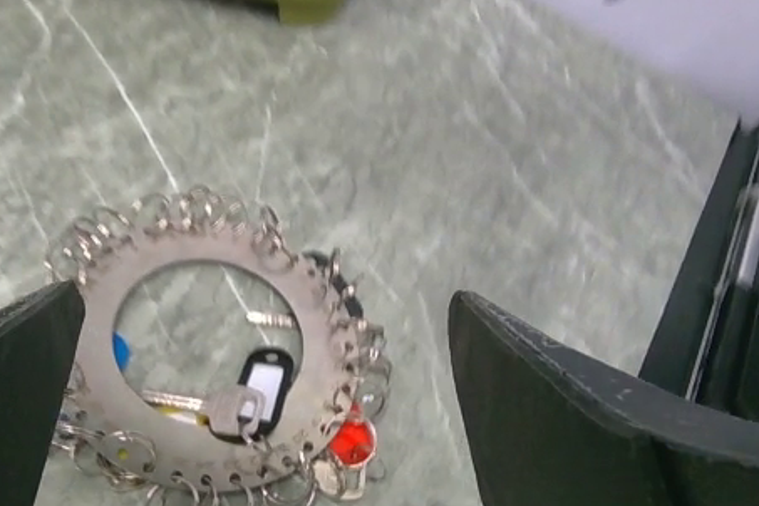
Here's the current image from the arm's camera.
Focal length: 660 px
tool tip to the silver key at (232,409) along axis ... 3.6 cm
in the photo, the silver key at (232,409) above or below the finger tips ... below
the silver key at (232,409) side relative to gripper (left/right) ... left
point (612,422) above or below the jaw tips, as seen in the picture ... below
